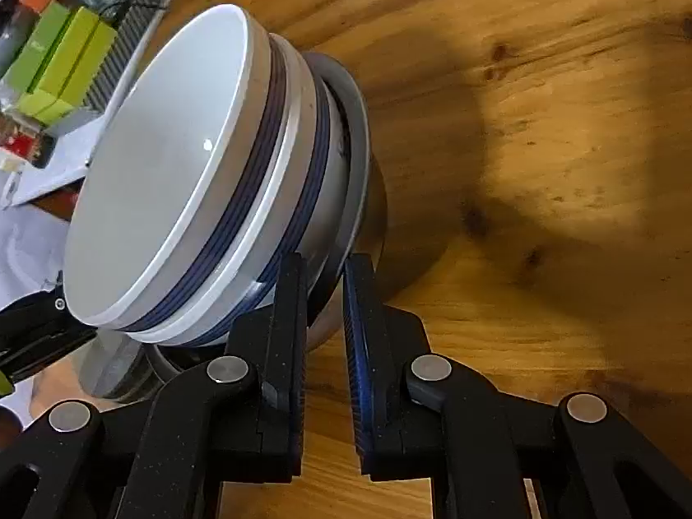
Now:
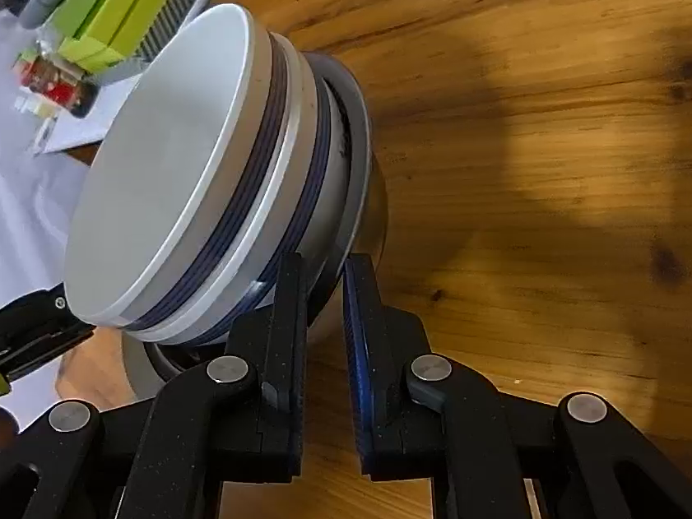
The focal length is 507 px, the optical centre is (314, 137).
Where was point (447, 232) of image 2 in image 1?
hidden
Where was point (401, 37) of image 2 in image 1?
hidden
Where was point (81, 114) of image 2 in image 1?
[42, 165]
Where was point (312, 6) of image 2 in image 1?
hidden
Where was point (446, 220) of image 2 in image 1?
hidden
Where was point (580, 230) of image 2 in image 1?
[407, 201]
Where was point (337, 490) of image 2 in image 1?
hidden
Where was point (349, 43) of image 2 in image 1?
hidden
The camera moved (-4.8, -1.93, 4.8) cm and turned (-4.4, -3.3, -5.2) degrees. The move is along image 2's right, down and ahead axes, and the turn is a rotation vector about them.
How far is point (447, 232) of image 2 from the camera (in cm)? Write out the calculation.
In image 1: hidden, so can't triangulate
Depth by eye ≈ 21.3 cm
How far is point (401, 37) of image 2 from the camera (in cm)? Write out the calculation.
In image 1: hidden, so can't triangulate
Depth by eye ≈ 30.2 cm
